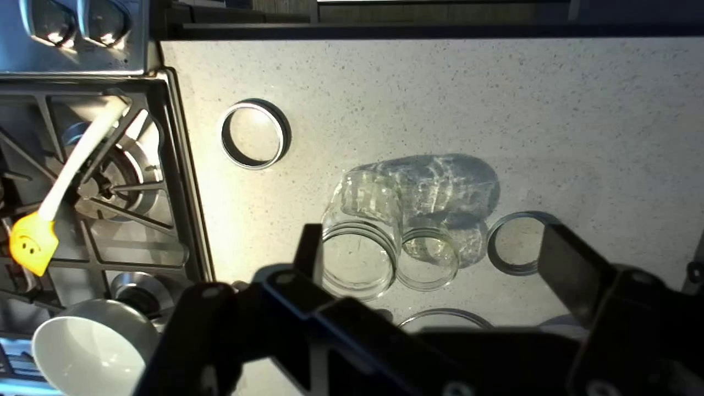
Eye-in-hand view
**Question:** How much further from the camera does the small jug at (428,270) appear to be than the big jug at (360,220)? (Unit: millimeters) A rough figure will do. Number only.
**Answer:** 171

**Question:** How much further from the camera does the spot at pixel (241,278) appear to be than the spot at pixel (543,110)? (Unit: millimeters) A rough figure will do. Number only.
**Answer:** 149

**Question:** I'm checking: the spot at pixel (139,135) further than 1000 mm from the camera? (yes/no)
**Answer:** no

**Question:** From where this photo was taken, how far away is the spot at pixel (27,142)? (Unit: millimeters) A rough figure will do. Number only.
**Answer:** 528

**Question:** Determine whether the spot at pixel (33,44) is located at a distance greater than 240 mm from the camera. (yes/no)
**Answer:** yes

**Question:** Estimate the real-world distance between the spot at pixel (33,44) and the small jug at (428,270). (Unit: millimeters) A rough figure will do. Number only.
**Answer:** 574

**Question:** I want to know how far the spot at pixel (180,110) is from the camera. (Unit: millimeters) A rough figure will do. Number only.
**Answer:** 513

